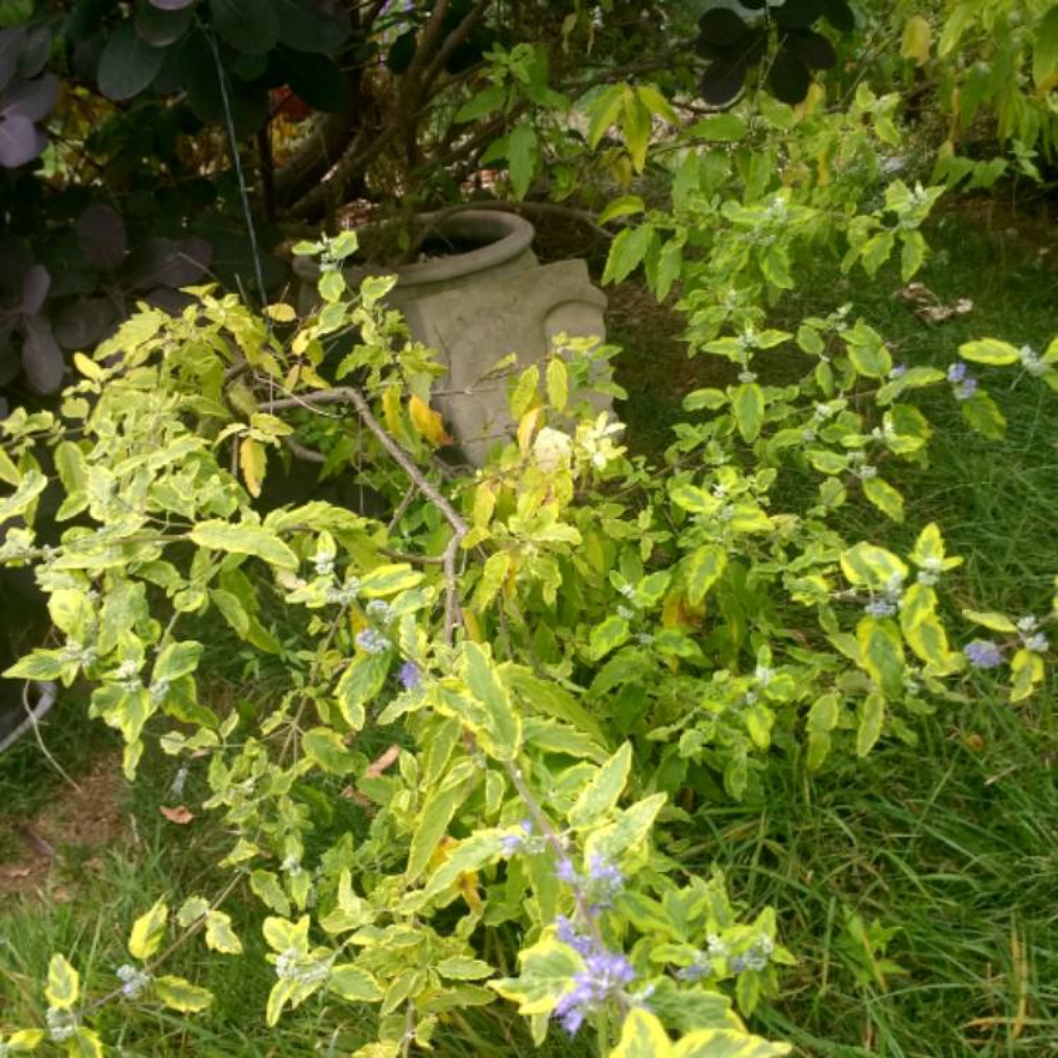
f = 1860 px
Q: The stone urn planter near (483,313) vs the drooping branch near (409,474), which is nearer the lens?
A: the drooping branch
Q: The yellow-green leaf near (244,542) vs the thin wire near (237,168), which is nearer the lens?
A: the yellow-green leaf
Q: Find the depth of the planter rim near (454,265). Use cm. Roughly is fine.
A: about 203 cm
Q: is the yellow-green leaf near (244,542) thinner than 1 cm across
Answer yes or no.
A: no
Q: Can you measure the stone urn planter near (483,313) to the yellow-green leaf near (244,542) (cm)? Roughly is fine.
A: about 92 cm
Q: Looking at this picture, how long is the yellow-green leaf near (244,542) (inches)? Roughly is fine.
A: about 3 in
